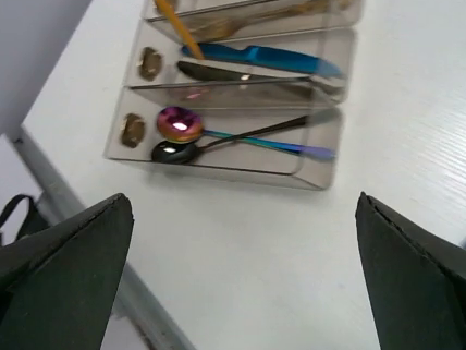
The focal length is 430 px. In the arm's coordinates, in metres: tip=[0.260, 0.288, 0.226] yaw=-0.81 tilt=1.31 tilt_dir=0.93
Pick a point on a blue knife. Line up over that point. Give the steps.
Blue knife: at (259, 56)
Where the gripper would land: (406, 268)
Error right in the picture ≈ -0.120 m
Error up in the picture ≈ 0.219 m
Picture right, in the arm's axes = (cos(yaw), sin(yaw)) = (cos(-0.81), sin(-0.81)) = (0.689, -0.724)
Picture up, in the arm's axes = (-sin(yaw), cos(yaw)) = (0.724, 0.689)
Move = error right * picture right + error up * picture up = -0.120 * (0.689, -0.724) + 0.219 * (0.724, 0.689) = (0.076, 0.238) m
Target = tip + move = (0.260, 0.288) + (0.076, 0.238) = (0.336, 0.526) m
Distance to move = sqrt(0.076^2 + 0.238^2) = 0.250 m
Lined up before the move (within 0.02 m)? 0.250 >= 0.02, so no
